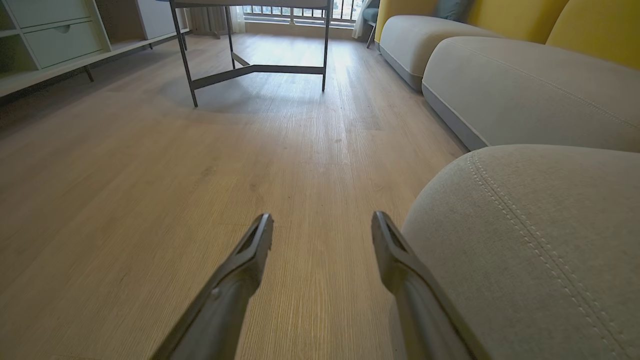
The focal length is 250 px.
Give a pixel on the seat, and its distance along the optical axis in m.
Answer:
(540, 260), 0.166 m

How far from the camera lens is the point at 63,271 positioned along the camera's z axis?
48.9 cm

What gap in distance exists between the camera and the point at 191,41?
233.9 cm

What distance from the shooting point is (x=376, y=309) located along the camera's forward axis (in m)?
0.455

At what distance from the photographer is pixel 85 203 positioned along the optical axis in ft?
2.119

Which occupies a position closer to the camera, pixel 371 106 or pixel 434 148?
pixel 434 148

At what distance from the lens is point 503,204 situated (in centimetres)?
21.2

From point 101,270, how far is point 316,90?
1.214 m

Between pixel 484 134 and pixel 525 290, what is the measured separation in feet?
2.470

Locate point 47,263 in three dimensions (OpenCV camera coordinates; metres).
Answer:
(-0.586, 0.184, 0.500)

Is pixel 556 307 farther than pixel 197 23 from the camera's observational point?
No

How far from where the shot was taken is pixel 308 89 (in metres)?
1.401

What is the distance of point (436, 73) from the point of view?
1117mm

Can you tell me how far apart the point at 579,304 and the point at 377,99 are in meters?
1.285

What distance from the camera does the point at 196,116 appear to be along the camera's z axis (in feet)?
3.530

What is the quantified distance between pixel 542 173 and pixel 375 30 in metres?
2.507

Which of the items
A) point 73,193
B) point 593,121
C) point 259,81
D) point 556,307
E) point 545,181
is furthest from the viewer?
point 259,81

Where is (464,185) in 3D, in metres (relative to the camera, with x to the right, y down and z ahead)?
(0.152, 0.008, 0.255)
